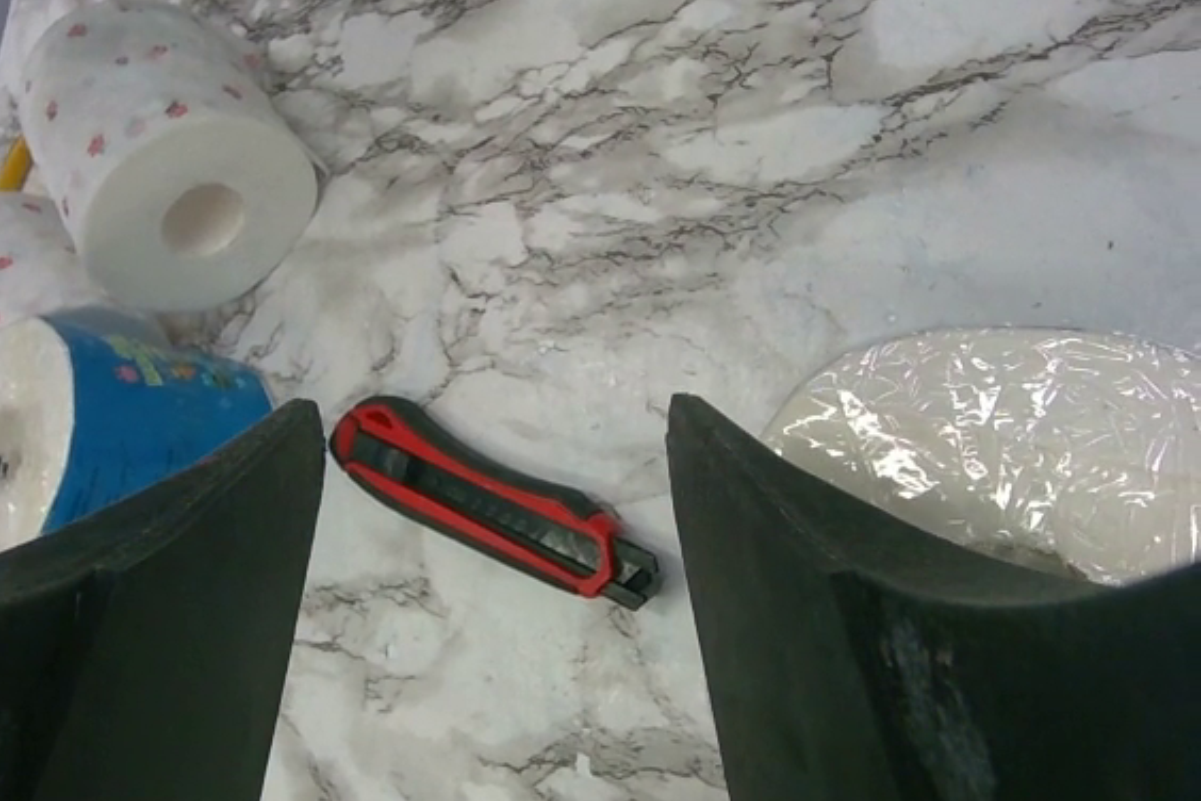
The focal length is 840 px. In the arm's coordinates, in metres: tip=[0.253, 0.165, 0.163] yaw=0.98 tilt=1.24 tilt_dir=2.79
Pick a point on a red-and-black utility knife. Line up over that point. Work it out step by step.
Red-and-black utility knife: at (541, 527)
Going straight down, the gripper lands at: (770, 476)
Error right in the picture: about -0.079 m
Error up in the picture: about -0.013 m
Picture right, in the arm's axes = (cos(yaw), sin(yaw)) = (cos(0.98), sin(0.98)) = (0.557, 0.830)
Picture up, in the arm's axes = (-sin(yaw), cos(yaw)) = (-0.830, 0.557)
Move = error right * picture right + error up * picture up = -0.079 * (0.557, 0.830) + (-0.013) * (-0.830, 0.557) = (-0.033, -0.073) m
Goal = tip + move = (0.253, 0.165) + (-0.033, -0.073) = (0.220, 0.092) m
Length of the move = sqrt((-0.033)^2 + (-0.073)^2) = 0.080 m
Already lined up (within 0.02 m)? 0.080 >= 0.02, so no
